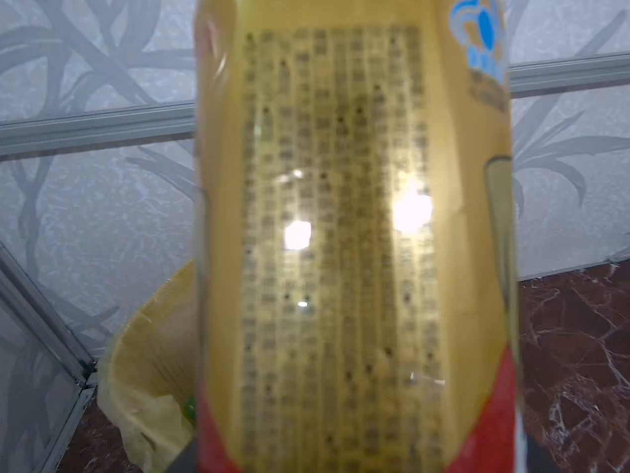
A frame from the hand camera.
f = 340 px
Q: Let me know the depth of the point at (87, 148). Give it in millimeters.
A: About 482 millimeters from the camera.
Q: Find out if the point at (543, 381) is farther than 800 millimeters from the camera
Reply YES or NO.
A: NO
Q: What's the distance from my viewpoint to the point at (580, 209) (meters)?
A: Approximately 0.577 meters.
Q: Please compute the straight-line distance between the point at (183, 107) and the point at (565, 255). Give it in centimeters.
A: Close to 73.7 centimeters.
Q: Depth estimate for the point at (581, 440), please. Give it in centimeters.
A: 41.8 centimeters, roughly.
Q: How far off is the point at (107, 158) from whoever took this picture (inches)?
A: Around 19.4 inches.
